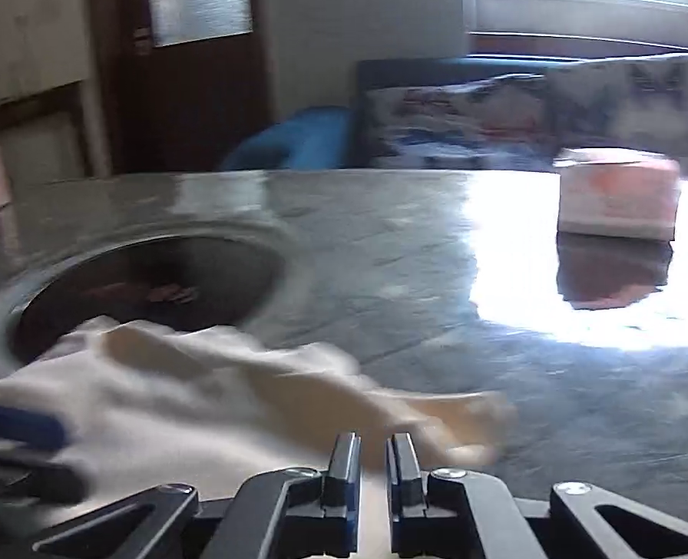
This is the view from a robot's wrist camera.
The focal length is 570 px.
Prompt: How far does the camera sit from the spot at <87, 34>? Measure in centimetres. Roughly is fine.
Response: Depth: 223 centimetres.

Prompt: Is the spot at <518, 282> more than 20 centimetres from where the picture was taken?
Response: yes

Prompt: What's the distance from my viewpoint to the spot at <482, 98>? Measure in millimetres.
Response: I'd say 1776 millimetres.

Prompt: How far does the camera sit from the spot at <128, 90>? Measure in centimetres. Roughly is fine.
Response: 250 centimetres, roughly.

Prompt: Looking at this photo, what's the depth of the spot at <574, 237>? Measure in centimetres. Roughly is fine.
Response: Maybe 46 centimetres.

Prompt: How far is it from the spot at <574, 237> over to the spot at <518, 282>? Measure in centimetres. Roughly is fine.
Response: About 11 centimetres apart.

